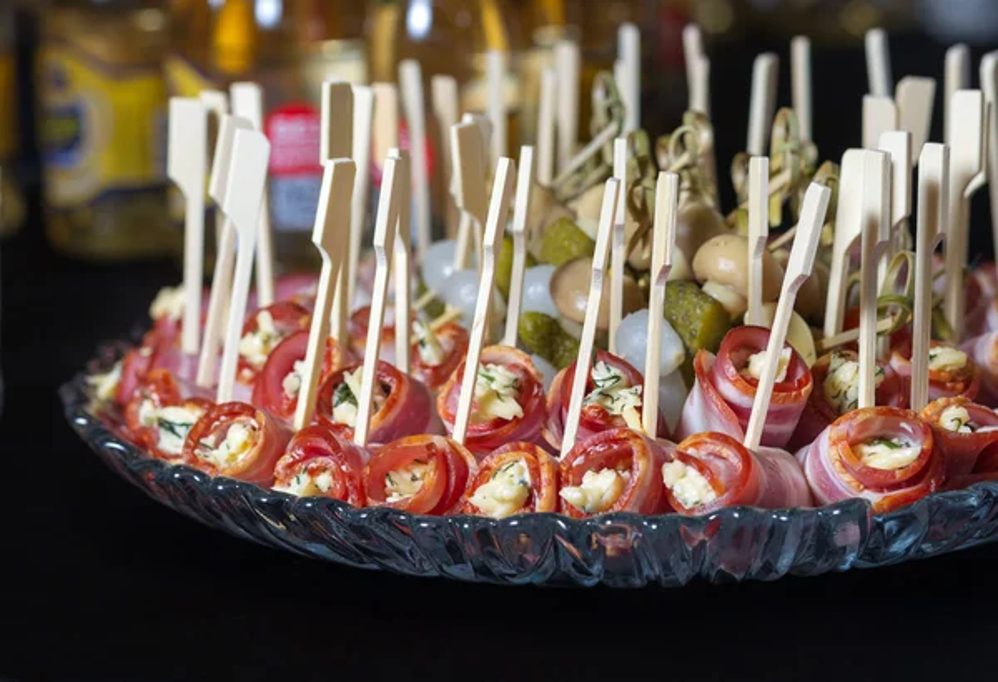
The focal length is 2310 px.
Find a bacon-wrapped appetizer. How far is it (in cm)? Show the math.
Position in the image: (875, 459)
Opposite edges: (802, 463), (943, 456)
Size in the image = √((943 − 802)² + (463 − 456)²) = 141 px
Real size ≈ 3.1 cm
Distance from the camera = focal length × real size / size in the image = 2310 × 3.1 / 141 = 50.8 cm
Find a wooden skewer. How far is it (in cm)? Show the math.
Position in the image: (378, 293)
Opposite edges: (361, 446), (395, 160)
Size in the image = √((395 − 361)² + (446 − 160)²) = 288 px
Real size ≈ 6.7 cm
Distance from the camera = focal length × real size / size in the image = 2310 × 6.7 / 288 = 53.7 cm
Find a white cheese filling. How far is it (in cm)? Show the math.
Position in the image: (596, 491)
Opposite edges: (566, 501), (629, 478)
Size in the image = √((629 − 566)² + (501 − 478)²) = 67 px
Real size ≈ 1.5 cm
Distance from the camera = focal length × real size / size in the image = 2310 × 1.5 / 67 = 51.7 cm
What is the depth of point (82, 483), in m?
0.643
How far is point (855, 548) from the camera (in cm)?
50.1
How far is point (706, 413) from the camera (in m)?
0.535
